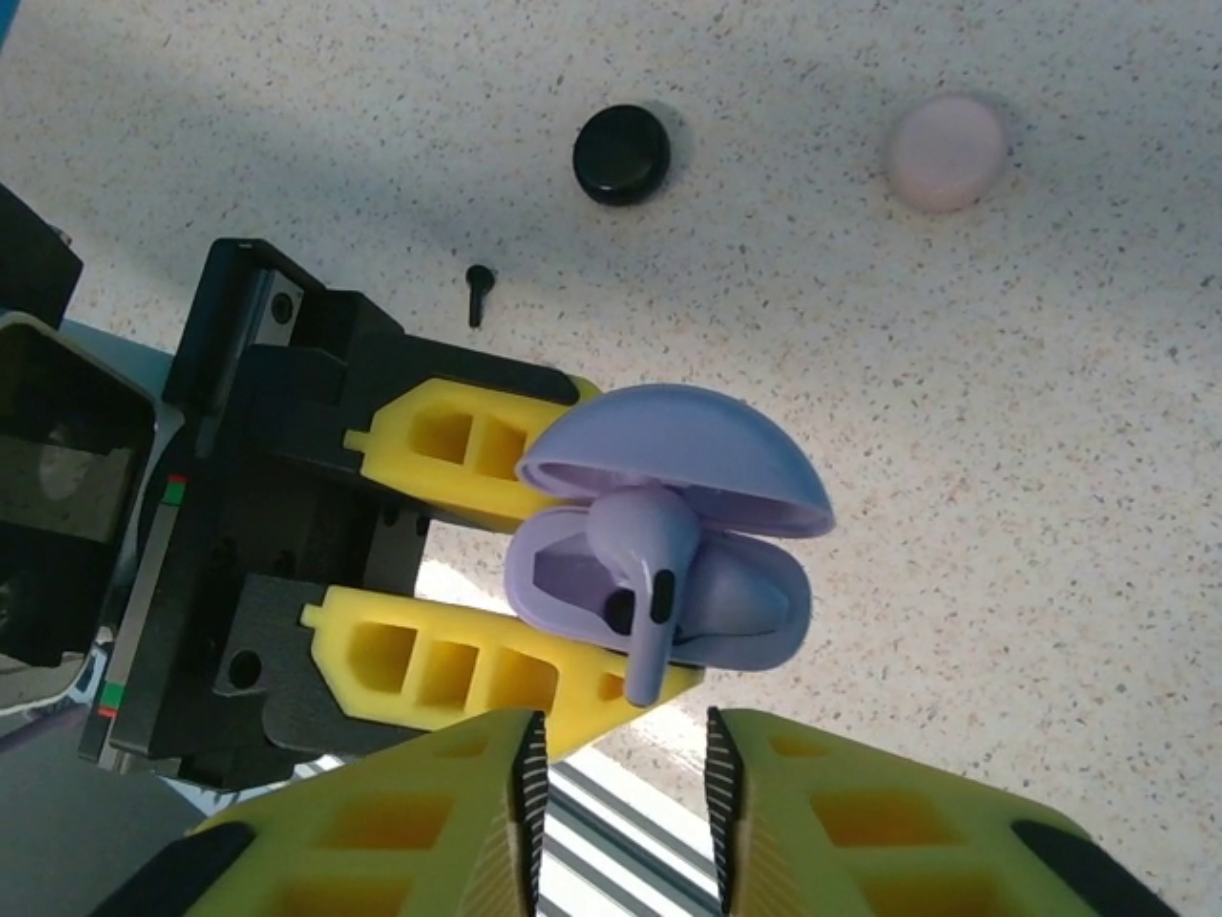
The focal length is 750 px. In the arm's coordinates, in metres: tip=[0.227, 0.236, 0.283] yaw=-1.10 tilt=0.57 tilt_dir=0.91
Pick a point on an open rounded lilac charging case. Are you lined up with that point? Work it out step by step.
Open rounded lilac charging case: at (736, 591)
Where the gripper would land: (647, 717)
Gap right in the picture ~ 0.012 m
Gap up in the picture ~ 0.017 m
Picture right, in the arm's axes = (cos(yaw), sin(yaw)) = (cos(-1.10), sin(-1.10)) = (0.454, -0.891)
Picture up, in the arm's axes = (-sin(yaw), cos(yaw)) = (0.891, 0.454)
Move = gap right * picture right + gap up * picture up = 0.012 * (0.454, -0.891) + 0.017 * (0.891, 0.454) = (0.021, -0.003) m
New position = tip + move = (0.227, 0.236) + (0.021, -0.003) = (0.248, 0.233) m
Length of the move = sqrt(0.021**2 + (-0.003)**2) = 0.021 m
Lined up (within 0.02 m)? 0.021 >= 0.02, so no
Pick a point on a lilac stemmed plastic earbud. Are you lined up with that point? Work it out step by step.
Lilac stemmed plastic earbud: at (640, 545)
Where the gripper would land: (647, 717)
Gap right in the picture ~ 0.000 m
Gap up in the picture ~ 0.025 m
Picture right, in the arm's axes = (cos(yaw), sin(yaw)) = (cos(-1.10), sin(-1.10)) = (0.454, -0.891)
Picture up, in the arm's axes = (-sin(yaw), cos(yaw)) = (0.891, 0.454)
Move = gap right * picture right + gap up * picture up = 0.000 * (0.454, -0.891) + 0.025 * (0.891, 0.454) = (0.022, 0.011) m
New position = tip + move = (0.227, 0.236) + (0.022, 0.011) = (0.249, 0.247) m
Length of the move = sqrt(0.022**2 + 0.011**2) = 0.025 m
Lined up (within 0.02 m)? 0.025 >= 0.02, so no
